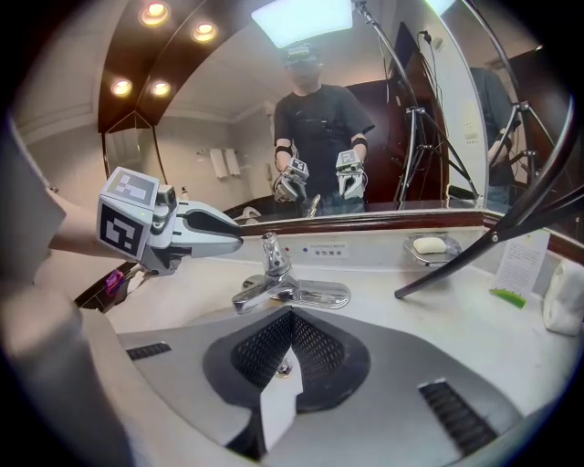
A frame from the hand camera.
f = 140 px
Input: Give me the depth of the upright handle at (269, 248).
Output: 24.3 cm
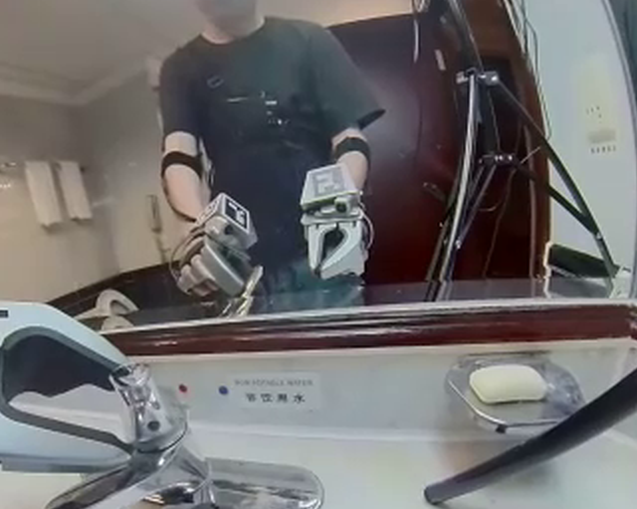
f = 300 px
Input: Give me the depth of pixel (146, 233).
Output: 176.2 cm
